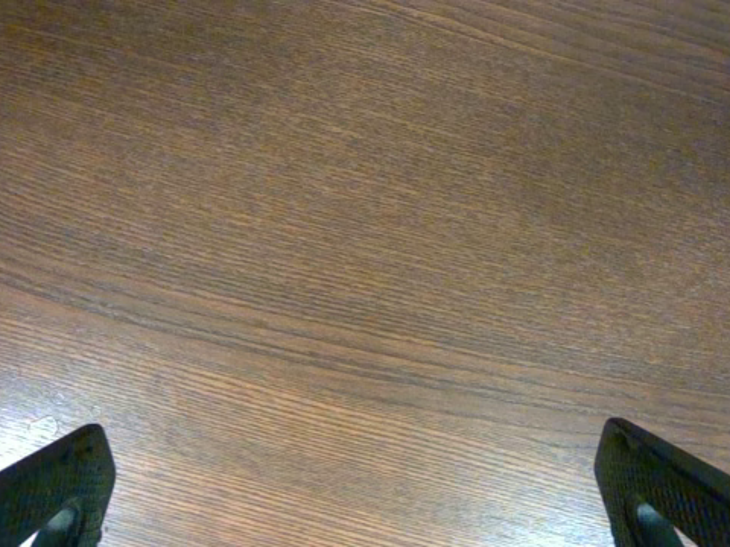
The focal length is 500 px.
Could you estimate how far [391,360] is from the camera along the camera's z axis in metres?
0.225

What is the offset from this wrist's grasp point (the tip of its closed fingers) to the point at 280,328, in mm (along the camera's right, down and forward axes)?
(-36, -9, 130)

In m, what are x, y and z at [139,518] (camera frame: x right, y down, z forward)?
(-0.105, 0.114, 0.225)

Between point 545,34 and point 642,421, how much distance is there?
0.183 metres

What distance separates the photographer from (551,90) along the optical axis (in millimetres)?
225

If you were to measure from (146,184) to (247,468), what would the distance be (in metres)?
0.138

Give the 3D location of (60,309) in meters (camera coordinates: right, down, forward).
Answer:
(-0.140, 0.016, 0.224)

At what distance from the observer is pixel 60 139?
22.3 cm

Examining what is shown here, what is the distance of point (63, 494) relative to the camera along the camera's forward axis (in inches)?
3.10

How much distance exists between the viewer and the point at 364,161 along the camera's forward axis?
8.83 inches

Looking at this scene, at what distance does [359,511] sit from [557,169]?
0.181 metres

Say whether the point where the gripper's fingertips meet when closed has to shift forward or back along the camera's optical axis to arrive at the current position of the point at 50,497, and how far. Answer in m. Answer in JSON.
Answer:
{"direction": "back", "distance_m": 0.019}

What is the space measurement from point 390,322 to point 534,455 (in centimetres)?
9.0

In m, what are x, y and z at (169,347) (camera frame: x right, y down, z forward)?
(-0.090, 0.034, 0.224)

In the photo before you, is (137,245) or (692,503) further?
(137,245)

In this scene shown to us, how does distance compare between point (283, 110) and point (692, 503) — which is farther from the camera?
point (283, 110)

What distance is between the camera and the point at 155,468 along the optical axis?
225 mm

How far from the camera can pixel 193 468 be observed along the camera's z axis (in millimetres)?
225

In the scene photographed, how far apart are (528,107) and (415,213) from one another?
0.071 meters

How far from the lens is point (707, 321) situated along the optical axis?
22.6 centimetres

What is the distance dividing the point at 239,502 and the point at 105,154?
0.171 metres

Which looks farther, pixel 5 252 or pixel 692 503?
pixel 5 252

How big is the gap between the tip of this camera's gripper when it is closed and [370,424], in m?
0.135

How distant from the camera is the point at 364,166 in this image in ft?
0.736

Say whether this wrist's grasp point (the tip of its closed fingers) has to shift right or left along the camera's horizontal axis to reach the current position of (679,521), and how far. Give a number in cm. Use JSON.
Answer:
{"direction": "right", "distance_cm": 4.8}
